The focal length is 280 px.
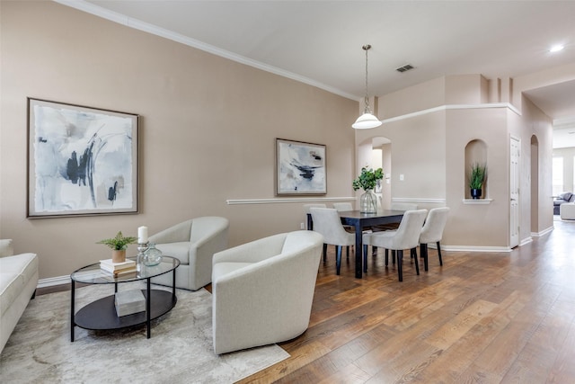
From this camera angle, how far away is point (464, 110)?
4.77 meters

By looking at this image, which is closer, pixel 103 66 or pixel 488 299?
pixel 488 299

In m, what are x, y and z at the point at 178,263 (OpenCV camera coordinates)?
(-0.92, 0.60, 2.36)

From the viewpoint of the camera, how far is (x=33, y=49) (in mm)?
2879

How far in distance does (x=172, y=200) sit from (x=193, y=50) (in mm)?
2109

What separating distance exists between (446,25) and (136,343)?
4604 millimetres

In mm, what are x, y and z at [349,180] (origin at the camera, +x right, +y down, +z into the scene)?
(1326, -248, 5973)

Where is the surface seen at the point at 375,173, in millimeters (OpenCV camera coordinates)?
(1207, -257, 3836)

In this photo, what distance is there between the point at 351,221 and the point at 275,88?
279cm

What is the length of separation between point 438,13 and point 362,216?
2.53 m

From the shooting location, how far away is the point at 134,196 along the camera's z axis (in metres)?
3.39

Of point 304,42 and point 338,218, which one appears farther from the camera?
point 304,42

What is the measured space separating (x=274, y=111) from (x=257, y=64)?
30.4 inches

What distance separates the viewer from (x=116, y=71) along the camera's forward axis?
3324 mm

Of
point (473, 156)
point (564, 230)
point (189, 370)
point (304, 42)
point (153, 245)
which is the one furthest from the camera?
point (564, 230)

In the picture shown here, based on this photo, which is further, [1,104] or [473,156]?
[473,156]

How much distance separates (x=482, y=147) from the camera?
4.84 m

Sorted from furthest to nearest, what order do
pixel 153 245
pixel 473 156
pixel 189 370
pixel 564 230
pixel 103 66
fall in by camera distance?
1. pixel 564 230
2. pixel 473 156
3. pixel 103 66
4. pixel 153 245
5. pixel 189 370

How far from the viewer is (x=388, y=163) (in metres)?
8.23

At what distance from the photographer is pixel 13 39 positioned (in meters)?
2.79

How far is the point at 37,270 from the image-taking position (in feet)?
7.97

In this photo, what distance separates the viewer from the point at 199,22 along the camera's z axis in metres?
3.46

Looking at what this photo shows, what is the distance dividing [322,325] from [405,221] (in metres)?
1.59
